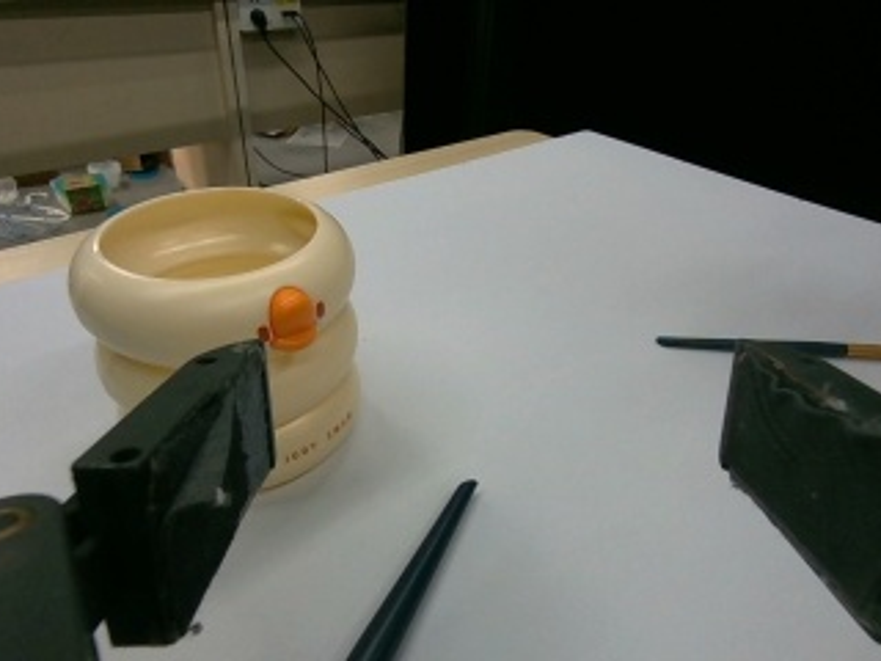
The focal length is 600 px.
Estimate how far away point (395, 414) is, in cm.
28.8
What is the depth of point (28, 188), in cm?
209.7
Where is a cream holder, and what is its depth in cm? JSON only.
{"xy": [213, 285], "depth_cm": 19.2}
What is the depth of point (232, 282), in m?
0.194
